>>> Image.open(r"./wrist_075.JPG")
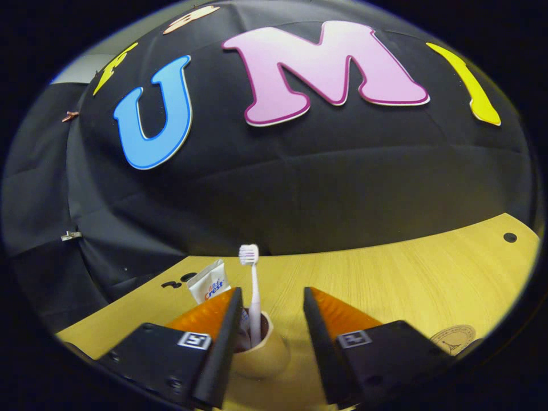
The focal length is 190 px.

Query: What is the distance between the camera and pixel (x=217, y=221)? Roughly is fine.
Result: 43 centimeters.
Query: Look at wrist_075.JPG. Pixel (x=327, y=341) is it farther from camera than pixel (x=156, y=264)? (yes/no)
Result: No.
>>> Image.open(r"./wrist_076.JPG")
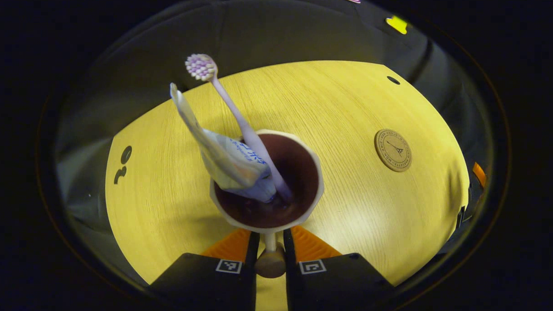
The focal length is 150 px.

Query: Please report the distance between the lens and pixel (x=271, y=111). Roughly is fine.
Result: 24 centimeters.
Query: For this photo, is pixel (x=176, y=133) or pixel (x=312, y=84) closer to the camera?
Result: Pixel (x=176, y=133).
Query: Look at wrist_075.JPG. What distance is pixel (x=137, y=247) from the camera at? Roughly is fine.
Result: 52 centimeters.
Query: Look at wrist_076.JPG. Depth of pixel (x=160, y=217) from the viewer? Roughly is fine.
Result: 16 centimeters.
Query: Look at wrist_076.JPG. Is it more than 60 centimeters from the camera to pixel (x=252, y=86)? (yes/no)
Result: No.
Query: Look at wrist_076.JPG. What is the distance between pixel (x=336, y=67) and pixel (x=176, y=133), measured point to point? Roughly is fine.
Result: 43 centimeters.
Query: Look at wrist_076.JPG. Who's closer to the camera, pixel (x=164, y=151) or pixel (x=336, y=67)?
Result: Pixel (x=164, y=151).
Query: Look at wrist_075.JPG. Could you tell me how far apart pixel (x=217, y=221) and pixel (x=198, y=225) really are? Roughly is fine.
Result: 6 centimeters.
